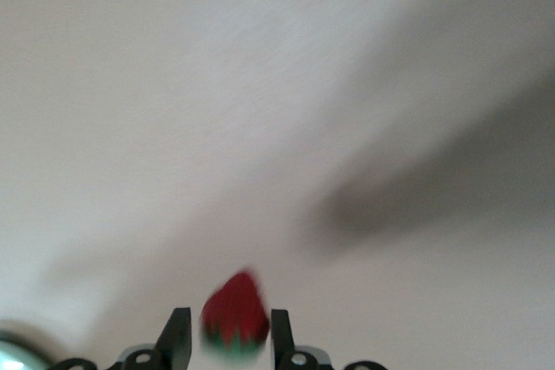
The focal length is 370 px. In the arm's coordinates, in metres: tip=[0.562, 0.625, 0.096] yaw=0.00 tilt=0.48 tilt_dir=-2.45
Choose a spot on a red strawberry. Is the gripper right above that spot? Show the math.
Red strawberry: pixel (233, 313)
Where the gripper would land: (292, 230)
Error right in the picture ≈ 0.004 m
Error up in the picture ≈ 0.016 m (measured in the arm's xy plane; from this camera angle, the point appears below the landing spot)
Picture right, in the arm's axes = (cos(yaw), sin(yaw)) = (cos(0.00), sin(0.00)) = (1.000, 0.000)
Picture up, in the arm's axes = (-sin(yaw), cos(yaw)) = (0.000, 1.000)
Move = error right * picture right + error up * picture up = 0.004 * (1.000, 0.000) + 0.016 * (0.000, 1.000) = (0.004, 0.016) m
Goal = tip + move = (0.562, 0.625) + (0.004, 0.016) = (0.566, 0.641) m
Distance to move = sqrt(0.004^2 + 0.016^2) = 0.016 m
Lined up (within 0.02 m)? 0.016 < 0.02, so yes
